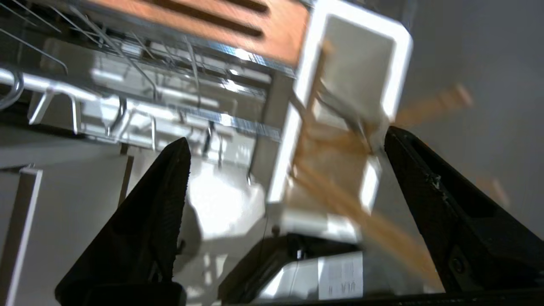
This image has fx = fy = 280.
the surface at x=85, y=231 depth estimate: 17.4 inches
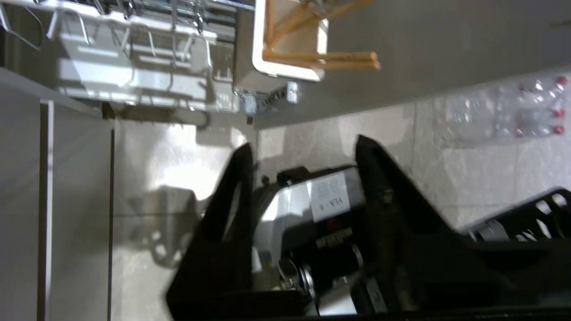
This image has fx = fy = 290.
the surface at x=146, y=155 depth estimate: 32.5 inches
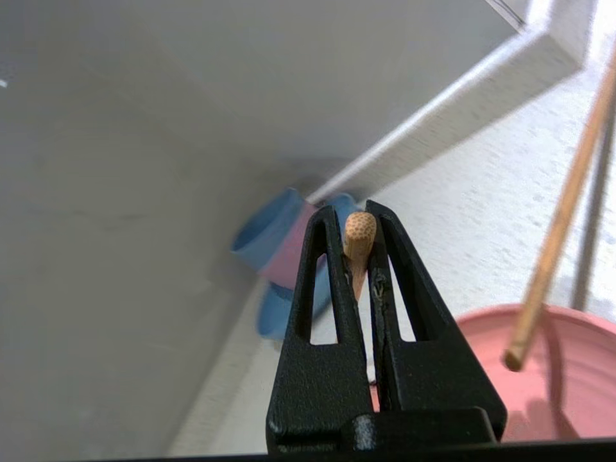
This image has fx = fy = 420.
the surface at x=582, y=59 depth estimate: 10.9 inches
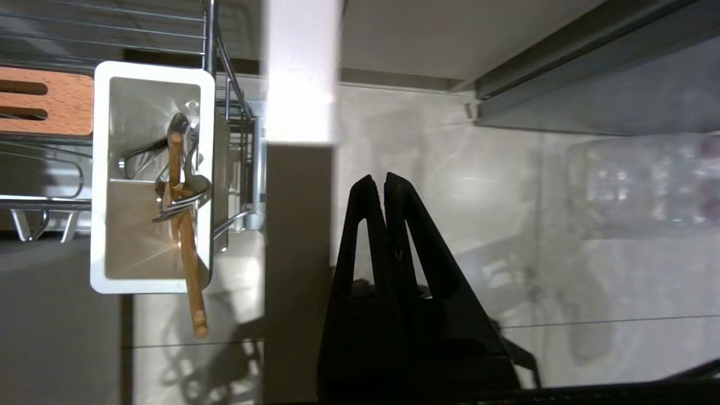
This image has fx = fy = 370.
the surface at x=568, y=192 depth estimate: 40.0 inches
